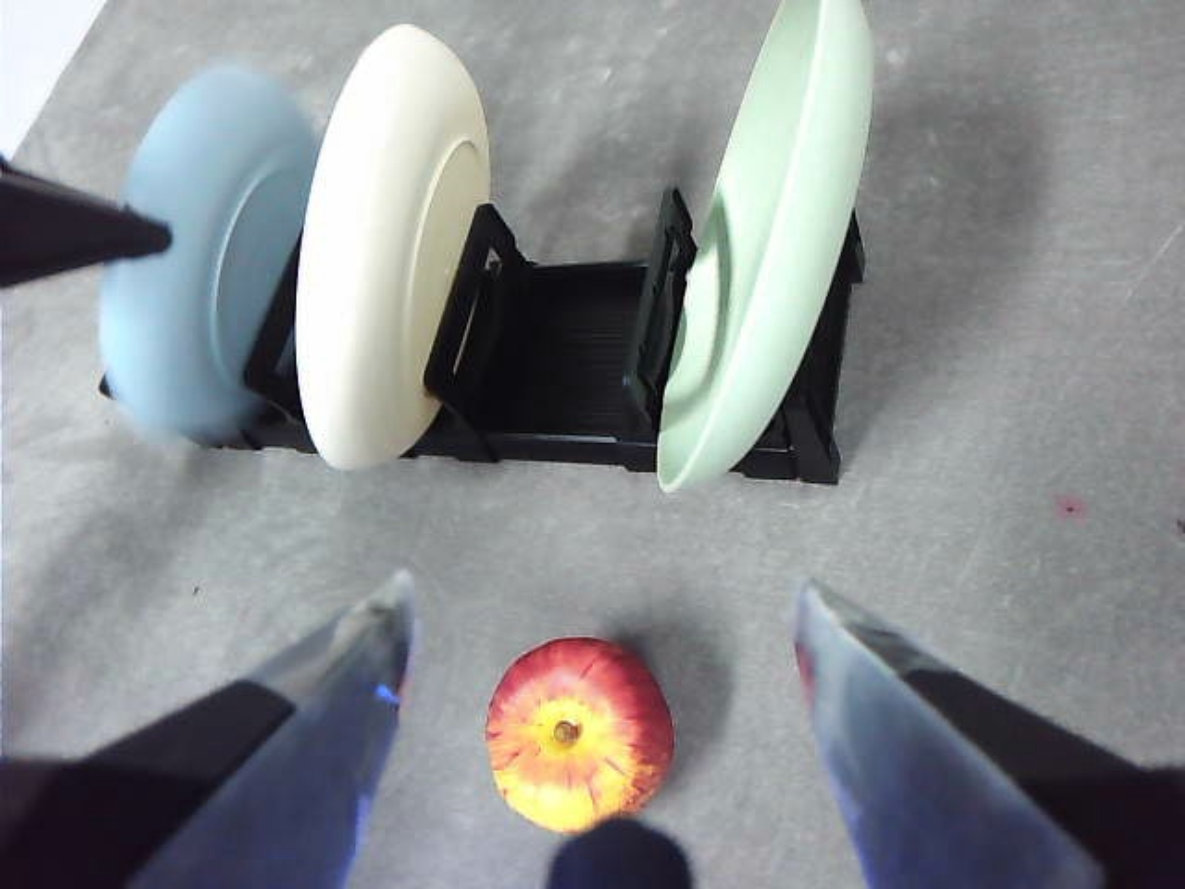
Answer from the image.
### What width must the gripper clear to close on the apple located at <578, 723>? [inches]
~2.7 inches

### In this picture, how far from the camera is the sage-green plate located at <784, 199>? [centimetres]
~22.7 centimetres

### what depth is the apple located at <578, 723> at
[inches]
~12.1 inches

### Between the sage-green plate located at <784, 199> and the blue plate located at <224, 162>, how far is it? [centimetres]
~28.0 centimetres

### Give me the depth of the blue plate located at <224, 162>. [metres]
~0.384 metres

